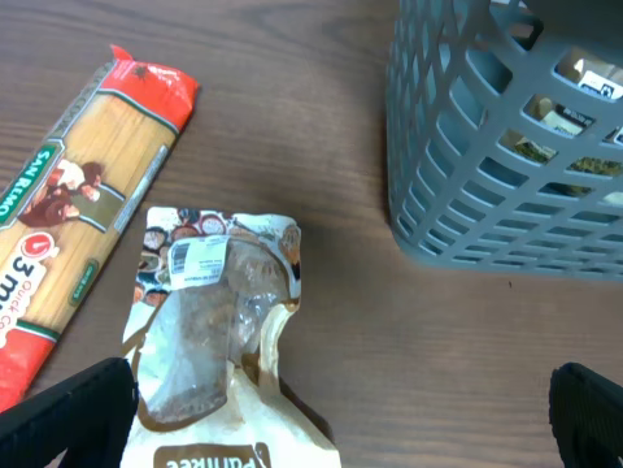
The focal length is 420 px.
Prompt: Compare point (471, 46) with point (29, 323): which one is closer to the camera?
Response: point (471, 46)

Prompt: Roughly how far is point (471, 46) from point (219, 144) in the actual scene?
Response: 10.5 in

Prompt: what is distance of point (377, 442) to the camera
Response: 11.5 in

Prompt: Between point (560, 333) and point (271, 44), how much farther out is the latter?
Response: 4.2 in

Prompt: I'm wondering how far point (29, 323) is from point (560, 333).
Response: 15.6 in

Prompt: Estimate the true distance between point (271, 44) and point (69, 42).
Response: 7.6 in

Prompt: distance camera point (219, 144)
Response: 15.2 in

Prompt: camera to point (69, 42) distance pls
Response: 16.4 in

